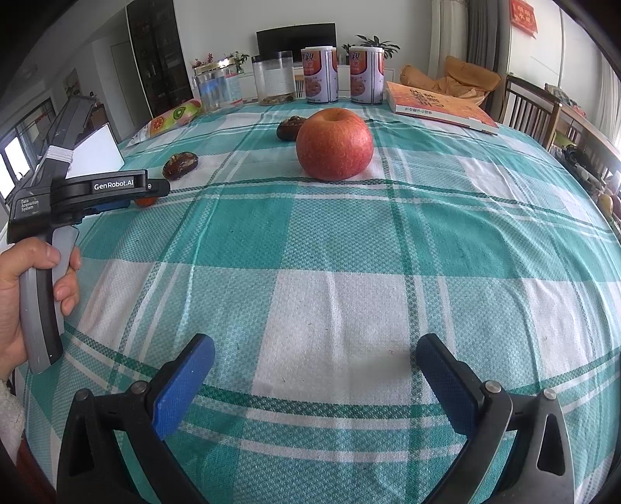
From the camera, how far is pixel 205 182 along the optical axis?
0.730ft

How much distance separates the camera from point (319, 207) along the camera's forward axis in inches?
7.07

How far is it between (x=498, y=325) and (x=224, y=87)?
1.840 ft

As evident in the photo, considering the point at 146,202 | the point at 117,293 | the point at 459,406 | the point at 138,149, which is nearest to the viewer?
the point at 459,406

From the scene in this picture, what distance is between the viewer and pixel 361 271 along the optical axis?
0.459 ft

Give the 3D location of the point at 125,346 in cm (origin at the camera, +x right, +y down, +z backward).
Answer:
(-12.3, 5.2, -11.4)

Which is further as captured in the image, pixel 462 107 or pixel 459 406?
pixel 462 107

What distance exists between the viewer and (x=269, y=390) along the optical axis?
101 millimetres

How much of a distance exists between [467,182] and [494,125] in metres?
0.26

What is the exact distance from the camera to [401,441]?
8.1cm

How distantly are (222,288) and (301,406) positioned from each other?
3.28 inches

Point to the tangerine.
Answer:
(146, 201)

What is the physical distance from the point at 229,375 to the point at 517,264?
0.671ft

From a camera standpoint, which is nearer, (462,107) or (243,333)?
(243,333)

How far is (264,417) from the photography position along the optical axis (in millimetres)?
93

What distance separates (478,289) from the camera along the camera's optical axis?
4.91 inches

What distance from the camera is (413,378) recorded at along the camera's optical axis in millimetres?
100

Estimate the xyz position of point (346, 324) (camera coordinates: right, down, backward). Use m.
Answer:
(0.017, 0.030, -0.121)

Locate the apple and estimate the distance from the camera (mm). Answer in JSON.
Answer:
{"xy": [334, 144], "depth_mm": 163}
